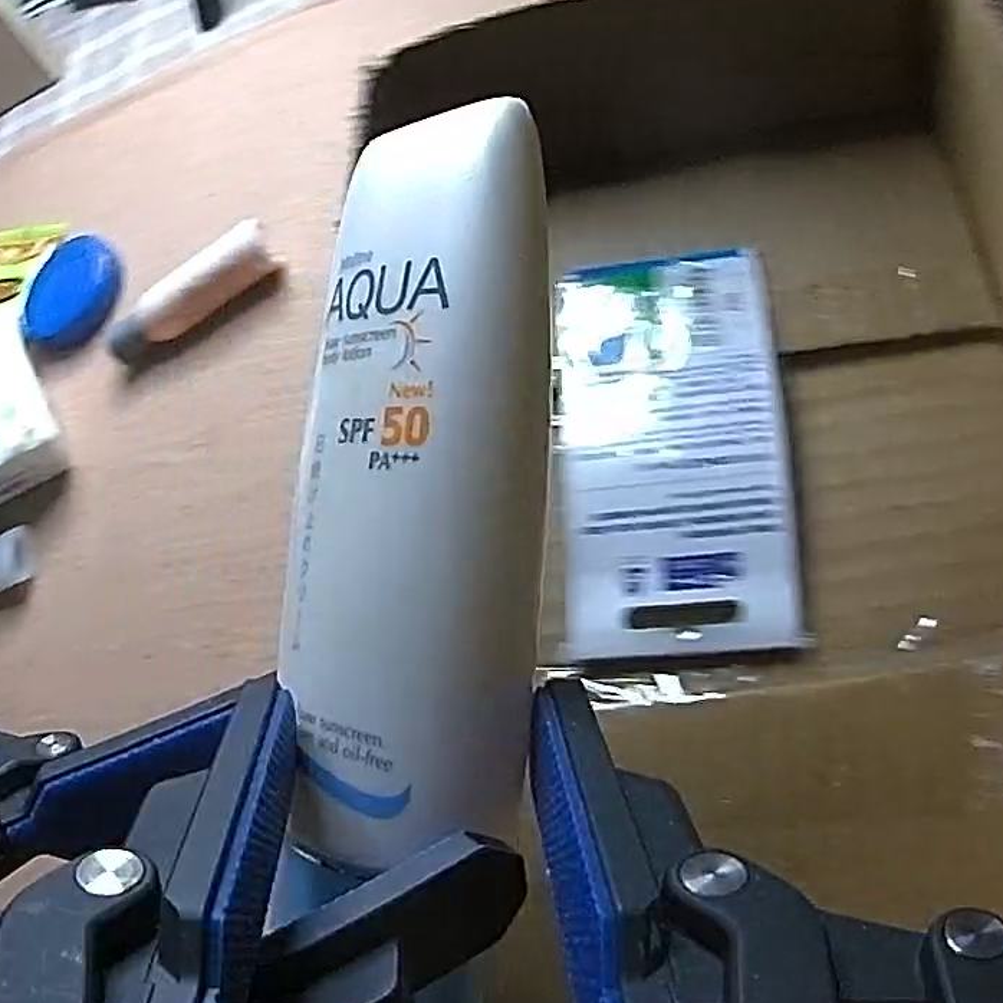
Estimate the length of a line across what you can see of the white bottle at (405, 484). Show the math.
True span: about 3.3 cm
Opposite edges: (299, 478), (544, 493)
Apparent span = sqrt((544 - 299)^2 + (493 - 478)^2) = 245 px
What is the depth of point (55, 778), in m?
0.135
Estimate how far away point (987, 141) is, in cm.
17.9
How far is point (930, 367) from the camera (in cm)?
19.4
